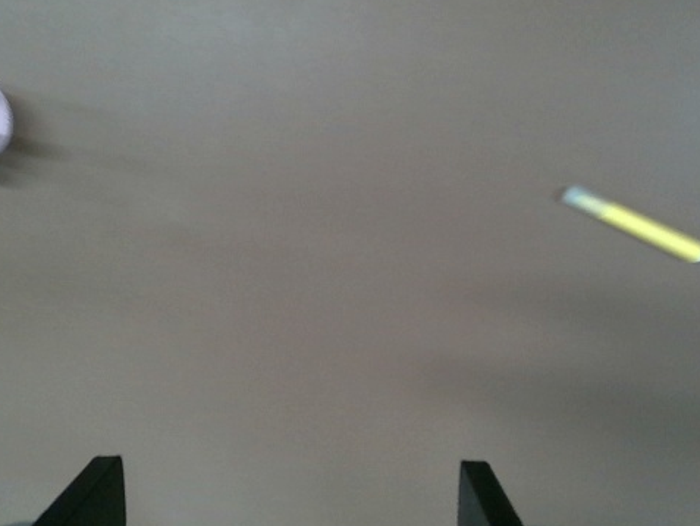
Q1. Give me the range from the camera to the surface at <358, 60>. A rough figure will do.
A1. Approx. 50 cm.

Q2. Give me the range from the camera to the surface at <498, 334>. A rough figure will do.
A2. Approx. 55 cm.

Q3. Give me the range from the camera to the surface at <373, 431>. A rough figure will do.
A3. Approx. 59 cm.

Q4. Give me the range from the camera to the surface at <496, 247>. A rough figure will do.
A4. Approx. 53 cm.

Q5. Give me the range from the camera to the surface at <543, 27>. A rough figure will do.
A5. Approx. 48 cm.

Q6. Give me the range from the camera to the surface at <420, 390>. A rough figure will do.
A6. Approx. 57 cm.

